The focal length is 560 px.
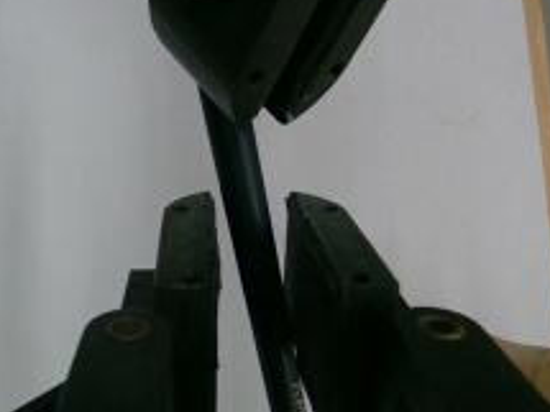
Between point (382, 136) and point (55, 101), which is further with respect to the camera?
point (382, 136)

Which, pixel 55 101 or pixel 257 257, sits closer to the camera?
pixel 257 257

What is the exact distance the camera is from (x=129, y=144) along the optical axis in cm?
19.2

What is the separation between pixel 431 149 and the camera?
13.14 inches

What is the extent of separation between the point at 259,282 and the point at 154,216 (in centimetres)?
12.0

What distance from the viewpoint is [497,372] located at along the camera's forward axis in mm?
65

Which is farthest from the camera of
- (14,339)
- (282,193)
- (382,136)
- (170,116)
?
(382,136)

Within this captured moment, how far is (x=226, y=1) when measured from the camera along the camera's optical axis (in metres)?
0.074

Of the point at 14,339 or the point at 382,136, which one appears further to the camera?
the point at 382,136

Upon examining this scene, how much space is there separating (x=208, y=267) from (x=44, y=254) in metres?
0.106

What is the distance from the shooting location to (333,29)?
8.1cm

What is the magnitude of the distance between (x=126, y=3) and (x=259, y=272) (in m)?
0.156

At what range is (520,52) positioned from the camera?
0.445 meters

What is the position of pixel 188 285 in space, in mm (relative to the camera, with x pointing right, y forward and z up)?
(-12, 75, -11)

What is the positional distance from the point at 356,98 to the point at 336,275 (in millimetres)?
227

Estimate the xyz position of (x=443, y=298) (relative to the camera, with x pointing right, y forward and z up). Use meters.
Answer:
(0.090, 0.315, -0.050)

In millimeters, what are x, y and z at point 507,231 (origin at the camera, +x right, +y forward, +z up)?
(149, 382, -17)

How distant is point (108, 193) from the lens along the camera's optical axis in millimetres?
183

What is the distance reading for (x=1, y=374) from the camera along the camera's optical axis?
0.149m

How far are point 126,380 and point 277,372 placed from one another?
0.032 meters

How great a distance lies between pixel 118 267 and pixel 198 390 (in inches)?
4.48

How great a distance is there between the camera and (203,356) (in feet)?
0.247

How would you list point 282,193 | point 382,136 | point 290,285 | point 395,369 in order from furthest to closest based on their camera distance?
point 382,136
point 282,193
point 290,285
point 395,369
